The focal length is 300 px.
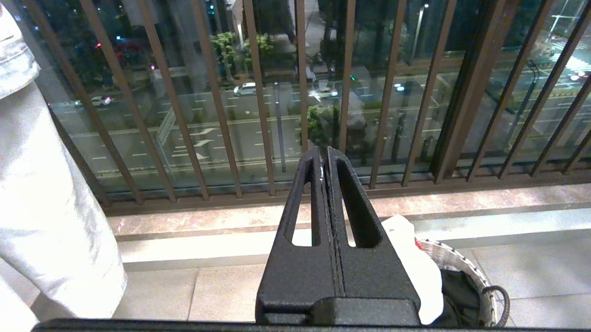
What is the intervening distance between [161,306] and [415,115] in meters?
1.21

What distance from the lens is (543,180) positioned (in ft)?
3.82

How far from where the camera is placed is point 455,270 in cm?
86.6

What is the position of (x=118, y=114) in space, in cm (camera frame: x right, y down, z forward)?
(-57.1, -18.1, 96.3)

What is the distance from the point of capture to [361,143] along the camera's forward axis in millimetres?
1079

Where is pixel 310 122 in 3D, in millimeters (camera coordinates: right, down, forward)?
(51, -162, 1013)

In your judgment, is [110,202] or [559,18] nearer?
[559,18]

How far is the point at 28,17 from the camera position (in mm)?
766

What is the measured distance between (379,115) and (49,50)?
3.241 ft

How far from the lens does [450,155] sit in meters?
1.09

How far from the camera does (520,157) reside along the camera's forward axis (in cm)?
114.8

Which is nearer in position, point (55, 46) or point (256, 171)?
point (55, 46)

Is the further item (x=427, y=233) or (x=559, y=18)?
(x=427, y=233)

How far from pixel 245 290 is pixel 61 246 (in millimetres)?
756

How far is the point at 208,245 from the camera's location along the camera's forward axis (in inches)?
48.33

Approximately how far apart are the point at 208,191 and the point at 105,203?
1.362 feet

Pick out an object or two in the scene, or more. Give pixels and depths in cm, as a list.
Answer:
- dark balcony bars [258,92]: 93.3 cm

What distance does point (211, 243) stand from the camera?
48.04 inches
